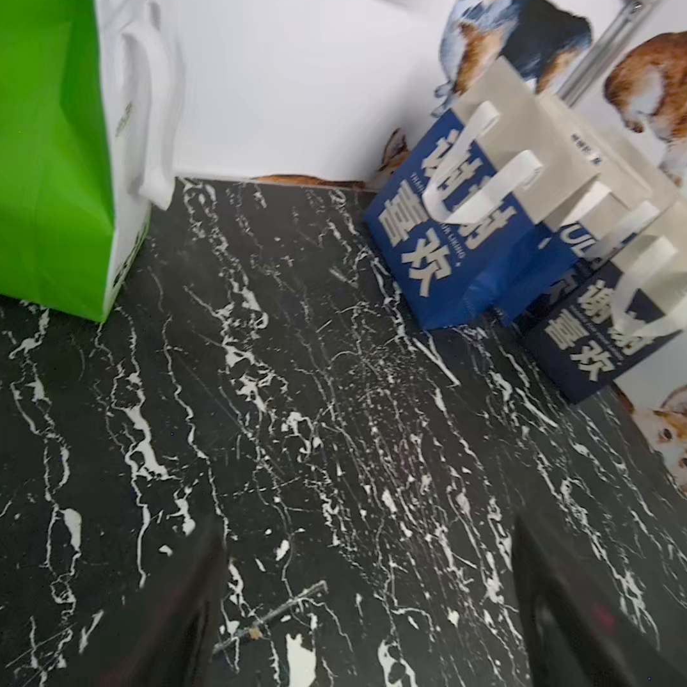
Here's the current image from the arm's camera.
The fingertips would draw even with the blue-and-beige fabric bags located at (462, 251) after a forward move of 42 centimetres.
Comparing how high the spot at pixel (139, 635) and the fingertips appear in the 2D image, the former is lower.
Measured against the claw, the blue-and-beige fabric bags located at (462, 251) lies right.
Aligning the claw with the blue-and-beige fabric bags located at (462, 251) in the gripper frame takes 11 centimetres right and 10 centimetres down.
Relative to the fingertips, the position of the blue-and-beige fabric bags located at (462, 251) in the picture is higher.
